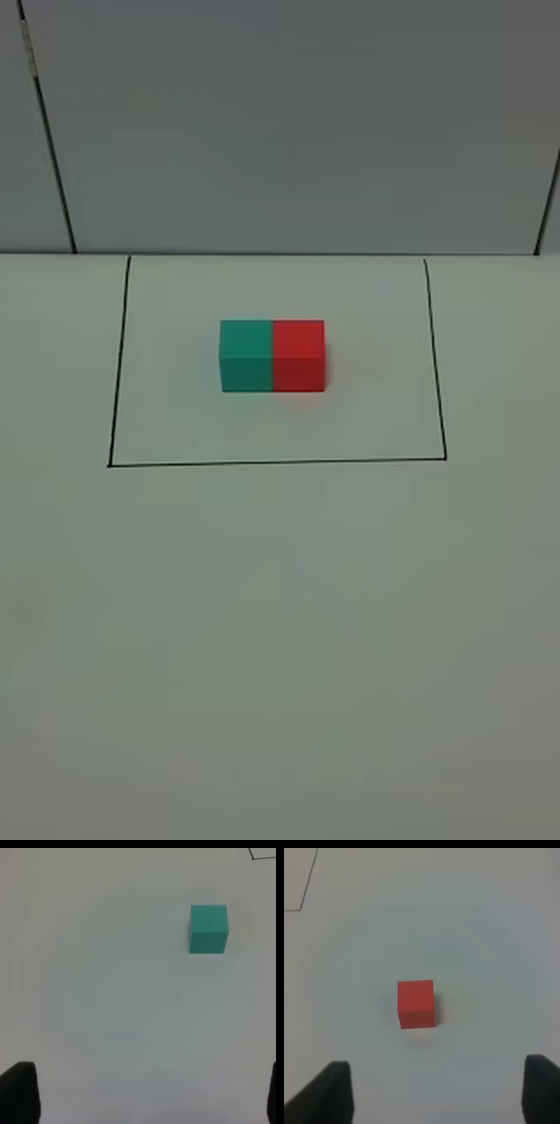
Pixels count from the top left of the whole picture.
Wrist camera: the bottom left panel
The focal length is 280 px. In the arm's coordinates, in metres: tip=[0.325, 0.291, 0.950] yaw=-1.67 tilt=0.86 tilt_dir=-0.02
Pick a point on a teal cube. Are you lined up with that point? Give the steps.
Teal cube: at (209, 928)
Going straight down, the gripper lands at: (161, 1110)
Error right in the image ~ 0.062 m
Error up in the image ~ 0.195 m
Image right, in the arm's axes = (cos(yaw), sin(yaw)) = (cos(-1.67), sin(-1.67)) = (-0.099, -0.995)
Image up, in the arm's axes = (-sin(yaw), cos(yaw)) = (0.995, -0.099)
Move = error right * image right + error up * image up = 0.062 * (-0.099, -0.995) + 0.195 * (0.995, -0.099) = (0.188, -0.081) m
Target = tip + move = (0.325, 0.291) + (0.188, -0.081) = (0.513, 0.210) m
Length of the move = sqrt(0.188**2 + (-0.081)**2) = 0.205 m
Lined up (within 0.02 m)? 0.205 >= 0.02, so no
